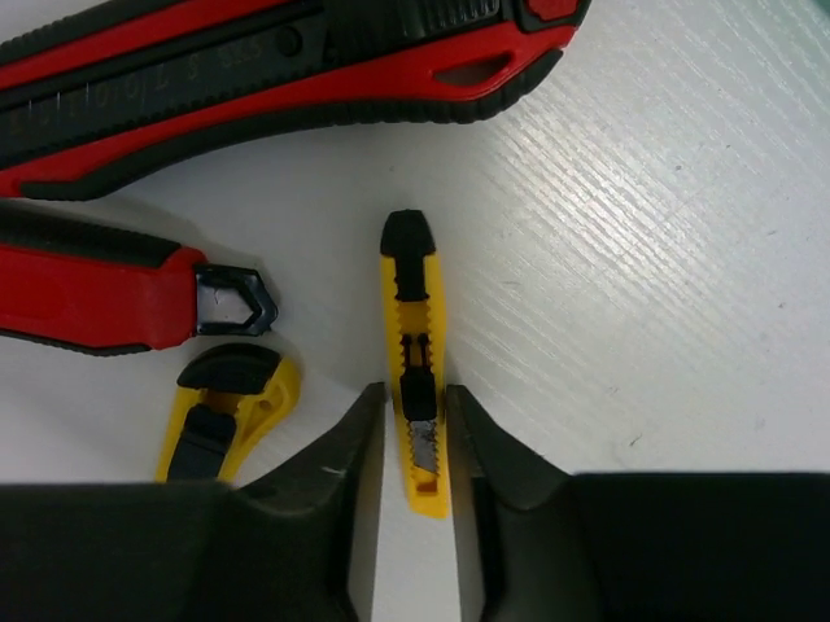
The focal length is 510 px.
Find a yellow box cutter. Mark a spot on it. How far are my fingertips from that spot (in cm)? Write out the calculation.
Where the fingertips would meet: pixel (414, 394), depth ≈ 14.9 cm
Yellow box cutter: pixel (410, 268), depth ≈ 12.6 cm
Forward = object depth − fingertip depth = 12.6 − 14.9 = -2.3 cm
Right of the fingertips ≈ -0.1 cm
Down from the fingertips ≈ -3.5 cm
Distance = √(forward² + right² + down²) = √((-2.3)² + (-0.1)² + (-3.5)²) = 4.2 cm
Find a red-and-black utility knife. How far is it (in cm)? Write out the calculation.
Position in the image: (91, 288)
Edge pixels: (115, 354), (144, 235)
Apparent size = √((144 − 115)² + (354 − 235)²) = 122 px
Actual size ≈ 3.1 cm
Depth = focal length × actual size ÷ apparent size = 510 × 3.1 ÷ 122 = 13.0 cm
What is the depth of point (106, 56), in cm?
9.9
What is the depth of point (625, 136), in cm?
11.7
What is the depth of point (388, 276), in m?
0.127
